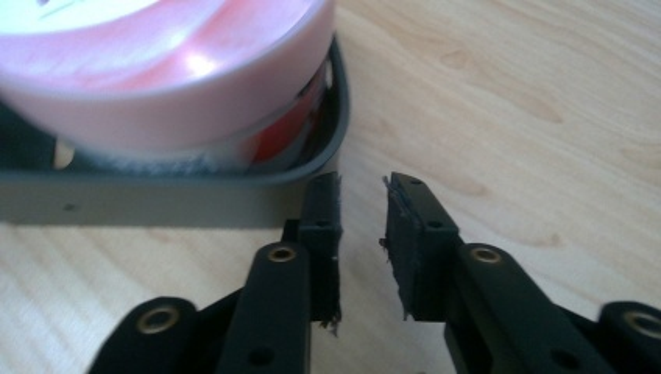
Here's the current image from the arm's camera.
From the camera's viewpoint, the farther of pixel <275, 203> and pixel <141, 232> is pixel <141, 232>.
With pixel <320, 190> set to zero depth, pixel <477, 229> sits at 0.050 meters.
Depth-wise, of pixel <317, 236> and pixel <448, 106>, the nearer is pixel <317, 236>.
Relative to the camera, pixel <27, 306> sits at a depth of 0.114 meters.
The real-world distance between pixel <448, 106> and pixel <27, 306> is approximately 0.183 meters.
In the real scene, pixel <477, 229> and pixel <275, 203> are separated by 0.087 meters, point to point.
